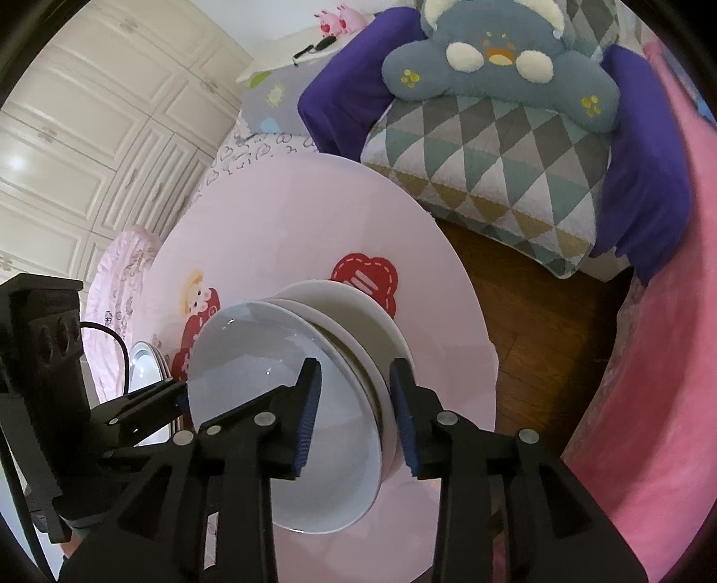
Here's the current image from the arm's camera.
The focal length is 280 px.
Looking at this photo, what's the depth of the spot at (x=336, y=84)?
The range from the camera to the spot at (x=336, y=84) is 53.6 cm.
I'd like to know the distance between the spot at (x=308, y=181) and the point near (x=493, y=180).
The vector from the spot at (x=308, y=181) to the point near (x=493, y=180) has a length of 43.2 cm.
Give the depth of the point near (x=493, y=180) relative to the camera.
From the lens, the point near (x=493, y=180) is about 49.6 cm away.
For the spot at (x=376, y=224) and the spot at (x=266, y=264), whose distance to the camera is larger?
Seen from the camera, of the spot at (x=376, y=224) and the spot at (x=266, y=264) the further one is the spot at (x=266, y=264).
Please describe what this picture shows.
A black gripper is positioned at a stack of white bowls on a pale pink table, with a patterned seat holding a plush animal cushion, white cabinets and pink fabric in the background.
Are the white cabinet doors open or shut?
The white cabinet doors are shut.
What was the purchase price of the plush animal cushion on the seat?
The price of the cushion cannot be determined from the photo.
